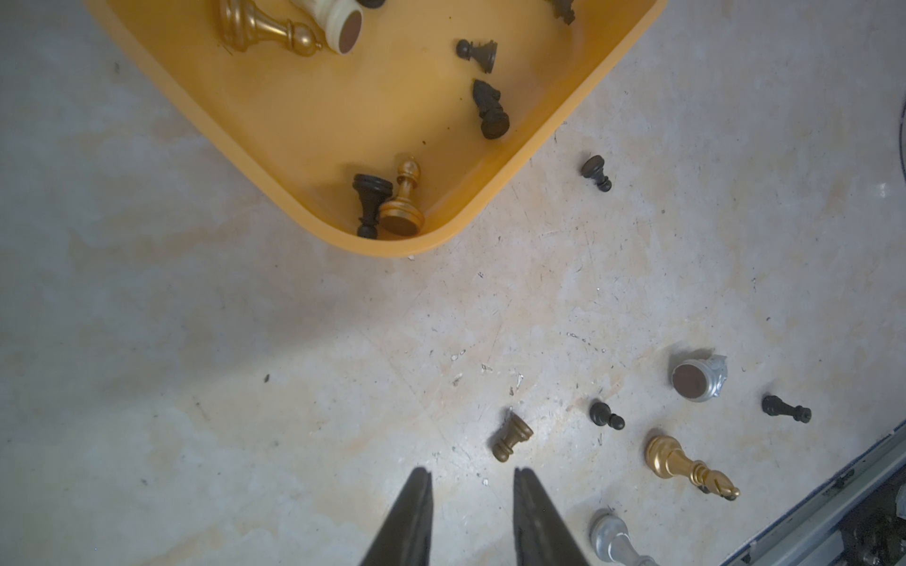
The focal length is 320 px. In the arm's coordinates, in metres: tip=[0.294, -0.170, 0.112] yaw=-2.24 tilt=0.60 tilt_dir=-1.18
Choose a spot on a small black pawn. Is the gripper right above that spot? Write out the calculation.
Small black pawn: pixel (775, 407)
Where the gripper would land: (409, 392)
Error right in the picture ≈ 0.312 m
Error up in the picture ≈ -0.035 m
Picture right, in the arm's axes = (cos(yaw), sin(yaw)) = (cos(-2.24), sin(-2.24)) = (-0.620, -0.784)
Picture up, in the arm's axes = (-sin(yaw), cos(yaw)) = (0.784, -0.620)
Move = error right × picture right + error up × picture up = 0.312 × (-0.620, -0.784) + (-0.035) × (0.784, -0.620) = (-0.221, -0.223) m
New position = tip + move = (0.294, -0.170) + (-0.221, -0.223) = (0.073, -0.393) m
Distance to move = √((-0.221)² + (-0.223)²) = 0.314 m
Lined up (within 0.02 m)? 0.314 ≥ 0.02, so no
